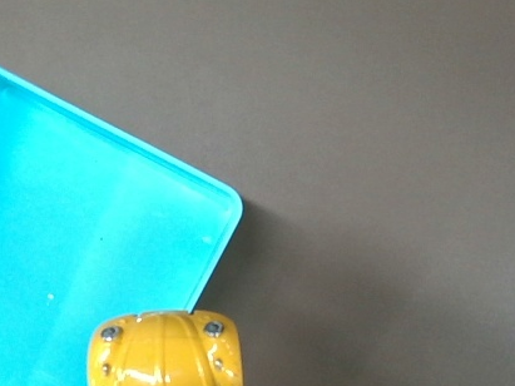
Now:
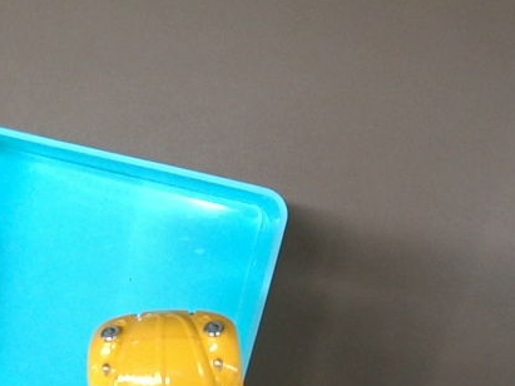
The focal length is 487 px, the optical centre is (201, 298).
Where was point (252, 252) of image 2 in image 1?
[215, 241]
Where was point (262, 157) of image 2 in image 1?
[244, 158]
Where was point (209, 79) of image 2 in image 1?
[214, 76]
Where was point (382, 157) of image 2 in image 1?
[349, 185]
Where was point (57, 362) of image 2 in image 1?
[18, 297]
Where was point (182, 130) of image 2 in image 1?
[179, 116]
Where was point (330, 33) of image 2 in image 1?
[330, 62]
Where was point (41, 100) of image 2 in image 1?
[59, 55]
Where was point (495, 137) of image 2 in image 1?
[450, 193]
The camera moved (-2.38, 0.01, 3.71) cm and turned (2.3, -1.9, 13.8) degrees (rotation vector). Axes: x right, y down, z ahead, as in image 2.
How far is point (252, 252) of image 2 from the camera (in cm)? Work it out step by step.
In image 1: (215, 241)
Lens distortion: small
Without the rotation = (215, 241) rotated by (-2.3, 1.9, -13.8) degrees = (219, 257)
Shift in x = 219 - 252 = -33 px
Pixels from centre = 219 - 201 = 18 px
Depth = (focal length * move right - pixels from centre * move ahead) / shift = (487 * (-2.38) - 18 * 3.71) / (-33) = (-1159.06 - 66.78) / (-33) = -1225.84 / (-33) = 37.1 cm
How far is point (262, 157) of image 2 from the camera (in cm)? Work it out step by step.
In image 1: (244, 158)
Lens distortion: small
Without the rotation = (244, 158) rotated by (-2.3, 1.9, -13.8) degrees = (228, 170)
Shift in x = 228 - 262 = -34 px
Pixels from centre = 228 - 201 = 27 px
Depth = (focal length * move right - pixels from centre * move ahead) / shift = (487 * (-2.38) - 27 * 3.71) / (-34) = (-1159.06 - 100.17) / (-34) = -1259.23 / (-34) = 37.0 cm
